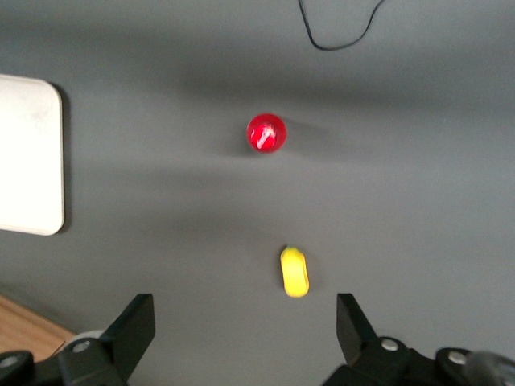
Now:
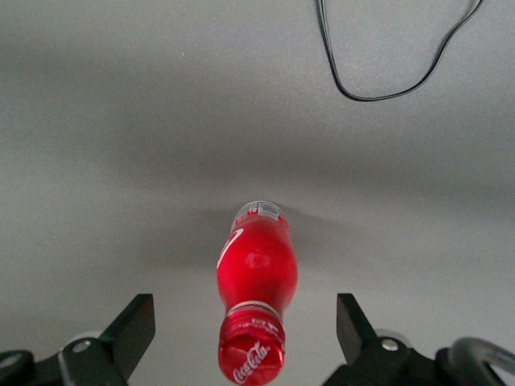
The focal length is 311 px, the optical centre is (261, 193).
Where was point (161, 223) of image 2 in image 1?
[209, 130]
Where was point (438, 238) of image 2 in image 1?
[377, 134]
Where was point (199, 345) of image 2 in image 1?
[234, 208]
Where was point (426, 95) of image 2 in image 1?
[365, 45]
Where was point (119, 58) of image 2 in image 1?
[183, 31]
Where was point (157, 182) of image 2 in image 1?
[207, 105]
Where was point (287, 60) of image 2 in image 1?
[281, 27]
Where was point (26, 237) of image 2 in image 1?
[130, 143]
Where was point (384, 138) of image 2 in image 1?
[341, 73]
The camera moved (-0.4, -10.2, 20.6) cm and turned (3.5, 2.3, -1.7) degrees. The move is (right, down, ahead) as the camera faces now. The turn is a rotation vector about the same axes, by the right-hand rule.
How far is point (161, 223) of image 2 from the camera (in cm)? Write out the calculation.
In image 1: (209, 130)
Lens distortion: small
Without the rotation = (209, 130) rotated by (-3.5, -2.3, 1.7) degrees = (198, 147)
Shift in y = 147 - 223 = -76 px
Pixels from centre = 147 - 193 = -46 px
Depth = (focal length × move down - pixels from centre × move ahead) / shift = (311 × (-10.2) - (-46) × 20.6) / (-76) = (-3172.2 - (-947.6)) / (-76) = -2224.6 / (-76) = 29.3 cm
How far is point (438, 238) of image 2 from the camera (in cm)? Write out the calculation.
In image 1: (377, 134)
Lens distortion: small
Without the rotation = (377, 134) rotated by (-3.5, -2.3, 1.7) degrees = (363, 157)
Shift in y = 157 - 238 = -81 px
Pixels from centre = 157 - 193 = -36 px
Depth = (focal length × move down - pixels from centre × move ahead) / shift = (311 × (-10.2) - (-36) × 20.6) / (-81) = (-3172.2 - (-741.6)) / (-81) = -2430.6 / (-81) = 30.0 cm
